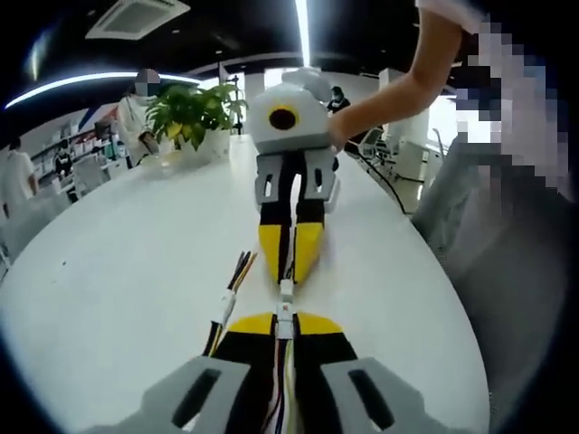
1. Order the spot at pixel (x=311, y=211) and the small white JST connector located at (x=285, y=321) by distance to the camera: which is closest?
The small white JST connector located at (x=285, y=321)
2. Is the spot at pixel (x=450, y=222) nearer to the camera than the white plug located at (x=226, y=303), or the other way round?
The white plug located at (x=226, y=303)
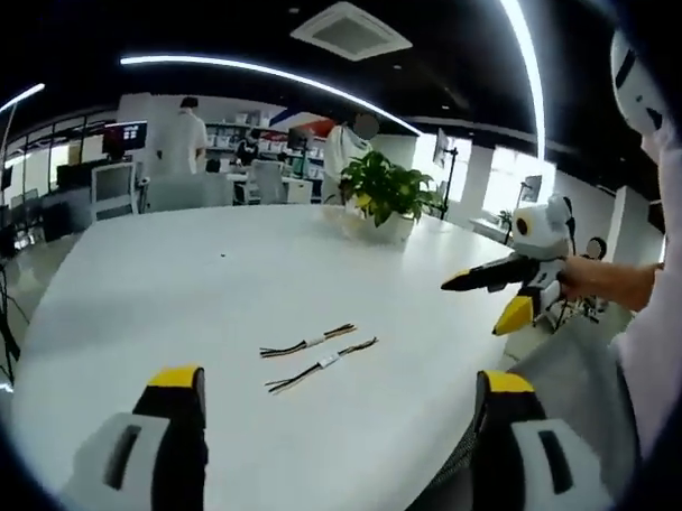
3. Order the white table located at (x=157, y=287) and the potted plant located at (x=381, y=191) by distance to the camera: which is closest?
The white table
4. Is the spot at pixel (x=273, y=245) nearer to the camera than the spot at pixel (x=375, y=91), or the other way round?
The spot at pixel (x=273, y=245)
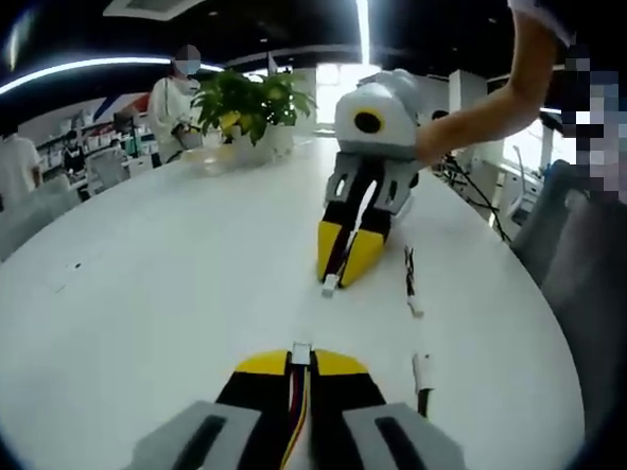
5. Order the white table located at (x=158, y=291) and the spot at pixel (x=259, y=166) by distance to the camera: which is closest?
The white table located at (x=158, y=291)
6. Is the spot at pixel (x=430, y=354) nearer to the camera than the spot at pixel (x=402, y=161), or the other way round?
The spot at pixel (x=430, y=354)
